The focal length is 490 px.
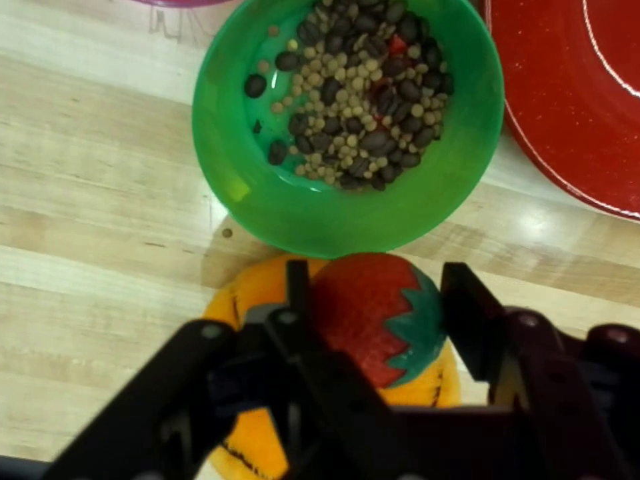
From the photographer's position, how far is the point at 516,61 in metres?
0.208

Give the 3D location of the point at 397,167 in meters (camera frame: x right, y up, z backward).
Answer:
(0.037, 0.036, -0.240)

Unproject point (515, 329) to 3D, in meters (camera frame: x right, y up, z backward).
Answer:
(0.048, -0.022, -0.123)

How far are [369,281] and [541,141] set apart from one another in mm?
128

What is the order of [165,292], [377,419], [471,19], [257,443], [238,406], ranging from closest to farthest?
1. [377,419]
2. [238,406]
3. [471,19]
4. [257,443]
5. [165,292]

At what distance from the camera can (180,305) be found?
294 millimetres

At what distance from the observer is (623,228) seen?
28.4 cm

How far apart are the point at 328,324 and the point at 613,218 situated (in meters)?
0.213

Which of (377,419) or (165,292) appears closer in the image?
(377,419)

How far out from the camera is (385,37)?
8.12 inches

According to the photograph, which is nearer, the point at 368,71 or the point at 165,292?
the point at 368,71

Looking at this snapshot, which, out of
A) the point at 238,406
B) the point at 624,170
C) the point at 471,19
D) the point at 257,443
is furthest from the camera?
the point at 624,170

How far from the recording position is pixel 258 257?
27.7cm

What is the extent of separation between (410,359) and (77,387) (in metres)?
0.278

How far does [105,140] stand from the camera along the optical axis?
0.234m

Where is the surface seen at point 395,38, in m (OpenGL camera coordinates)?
(0.031, 0.084, -0.205)

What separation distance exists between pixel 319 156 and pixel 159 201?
0.088m

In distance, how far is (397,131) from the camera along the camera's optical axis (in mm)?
228

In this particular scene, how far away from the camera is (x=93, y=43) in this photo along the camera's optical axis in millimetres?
210

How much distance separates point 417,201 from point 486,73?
6.2cm

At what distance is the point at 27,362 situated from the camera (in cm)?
31.4

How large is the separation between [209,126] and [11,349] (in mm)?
223

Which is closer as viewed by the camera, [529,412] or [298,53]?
[529,412]
